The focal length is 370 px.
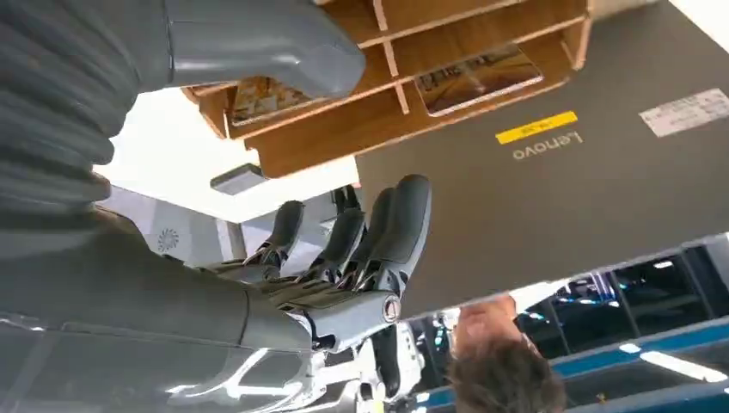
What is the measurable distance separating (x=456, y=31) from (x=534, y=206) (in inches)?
7.03

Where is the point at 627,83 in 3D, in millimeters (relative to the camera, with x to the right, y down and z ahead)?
(242, -116, 340)

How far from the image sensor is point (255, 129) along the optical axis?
21.1cm

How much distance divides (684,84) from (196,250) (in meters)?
1.491

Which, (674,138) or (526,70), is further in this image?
(674,138)

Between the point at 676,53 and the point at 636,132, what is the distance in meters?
0.095

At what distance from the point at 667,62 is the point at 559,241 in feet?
0.675

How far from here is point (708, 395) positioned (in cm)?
306.9

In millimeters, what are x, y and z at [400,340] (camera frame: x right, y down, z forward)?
(185, 693, 1966)

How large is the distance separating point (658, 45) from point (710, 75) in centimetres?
5.2

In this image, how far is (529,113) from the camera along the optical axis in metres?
0.356

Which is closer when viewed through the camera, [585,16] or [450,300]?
[585,16]

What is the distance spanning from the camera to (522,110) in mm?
359

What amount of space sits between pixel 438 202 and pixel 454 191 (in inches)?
0.72

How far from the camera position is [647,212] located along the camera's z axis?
28.8 cm

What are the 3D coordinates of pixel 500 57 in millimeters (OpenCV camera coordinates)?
(68, -76, 186)

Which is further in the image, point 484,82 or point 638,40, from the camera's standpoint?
point 638,40

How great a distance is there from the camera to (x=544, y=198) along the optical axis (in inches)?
12.46

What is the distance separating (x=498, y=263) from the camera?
304mm

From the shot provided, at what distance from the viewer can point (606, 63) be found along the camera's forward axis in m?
0.356

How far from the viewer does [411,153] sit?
1.231 feet
